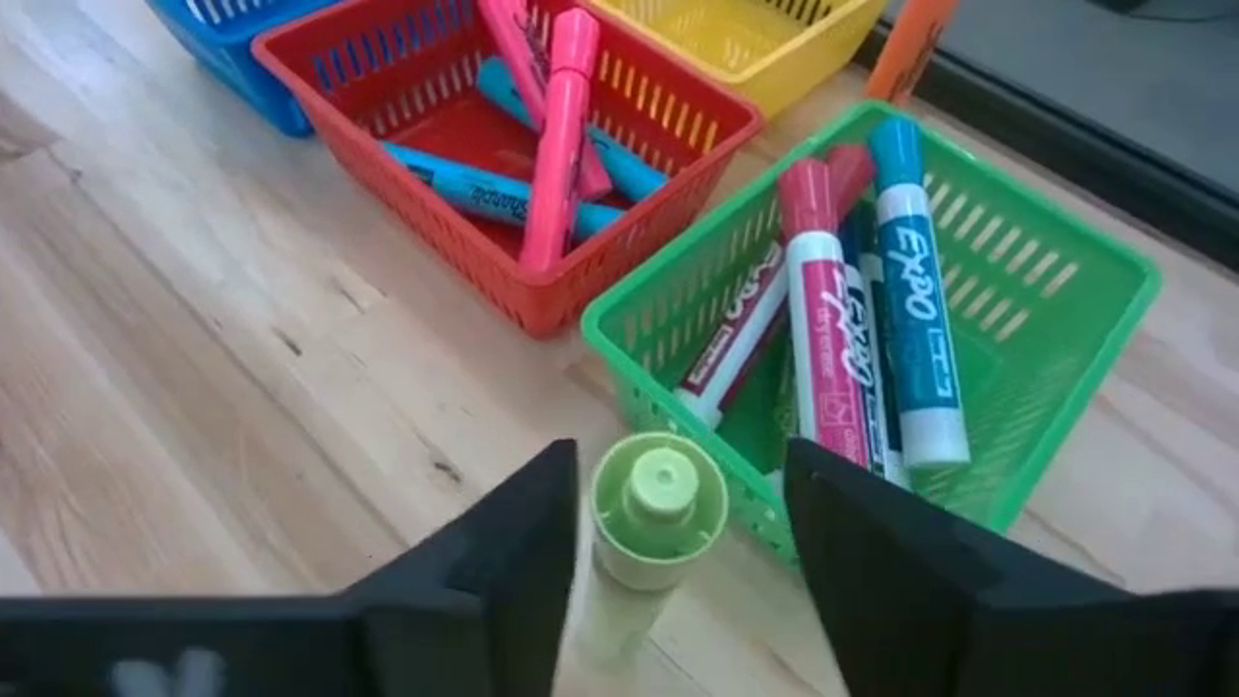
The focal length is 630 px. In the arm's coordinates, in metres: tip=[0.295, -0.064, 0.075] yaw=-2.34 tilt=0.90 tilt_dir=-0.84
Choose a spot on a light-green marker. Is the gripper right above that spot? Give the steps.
Light-green marker: at (657, 508)
Going straight down, the gripper lands at: (629, 571)
Error right in the image ≈ -0.009 m (measured parallel to the ground, though from here the point appears right of the landing spot)
Error up in the image ≈ -0.017 m (measured parallel to the ground, though from here the point appears above the landing spot)
Image right, in the arm's axes = (cos(yaw), sin(yaw)) = (cos(-2.34), sin(-2.34)) = (-0.696, -0.718)
Image up, in the arm's axes = (-sin(yaw), cos(yaw)) = (0.718, -0.696)
Move = error right × image right + error up × image up = -0.009 × (-0.696, -0.718) + (-0.017) × (0.718, -0.696) = (-0.006, 0.018) m
Goal = tip + move = (0.295, -0.064) + (-0.006, 0.018) = (0.289, -0.046) m
Distance to move = √((-0.006)² + 0.018²) = 0.019 m
Lined up (within 0.02 m)? 0.019 < 0.02, so yes
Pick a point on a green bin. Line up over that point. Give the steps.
Green bin: at (1085, 312)
Going straight down, the gripper lands at: (629, 571)
Error right in the image ≈ 0.150 m
Error up in the image ≈ 0.077 m
Image right, in the arm's axes = (cos(yaw), sin(yaw)) = (cos(-2.34), sin(-2.34)) = (-0.696, -0.718)
Image up, in the arm's axes = (-sin(yaw), cos(yaw)) = (0.718, -0.696)
Move = error right × image right + error up × image up = 0.150 × (-0.696, -0.718) + 0.077 × (0.718, -0.696) = (-0.049, -0.161) m
Goal = tip + move = (0.295, -0.064) + (-0.049, -0.161) = (0.246, -0.225) m
Distance to move = √((-0.049)² + (-0.161)²) = 0.168 m
Lined up before moving (within 0.02 m)? 0.168 ≥ 0.02, so no
